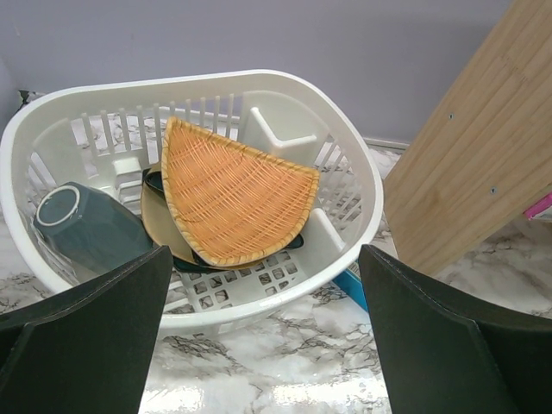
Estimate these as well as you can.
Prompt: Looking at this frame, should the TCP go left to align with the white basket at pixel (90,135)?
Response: yes

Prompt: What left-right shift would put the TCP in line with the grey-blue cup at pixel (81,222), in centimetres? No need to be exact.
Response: Looks like 19 centimetres to the left.

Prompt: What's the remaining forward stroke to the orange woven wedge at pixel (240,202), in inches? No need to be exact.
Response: I'd say 9 inches.

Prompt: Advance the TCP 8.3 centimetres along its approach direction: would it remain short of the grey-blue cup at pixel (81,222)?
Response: yes

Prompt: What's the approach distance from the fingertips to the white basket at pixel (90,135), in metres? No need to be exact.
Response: 0.27 metres in the pointing direction.

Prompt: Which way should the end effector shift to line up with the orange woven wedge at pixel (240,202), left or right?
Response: Left, judging by the image.

